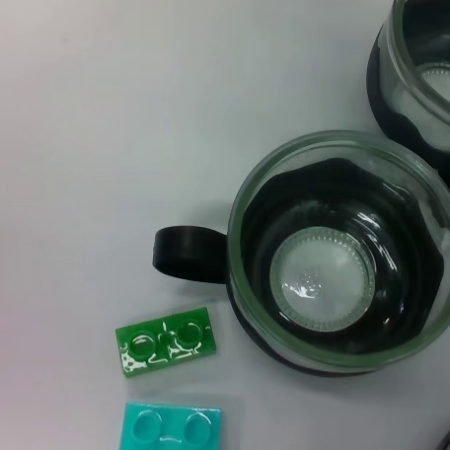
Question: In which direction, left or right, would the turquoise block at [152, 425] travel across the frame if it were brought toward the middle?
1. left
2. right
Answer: 2

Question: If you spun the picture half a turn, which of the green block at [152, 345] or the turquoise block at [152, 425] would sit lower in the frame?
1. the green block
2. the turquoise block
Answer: 1

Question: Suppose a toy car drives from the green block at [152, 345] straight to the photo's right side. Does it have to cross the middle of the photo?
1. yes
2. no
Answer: 1

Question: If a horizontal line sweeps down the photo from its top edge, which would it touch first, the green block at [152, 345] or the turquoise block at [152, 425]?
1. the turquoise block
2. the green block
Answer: 2

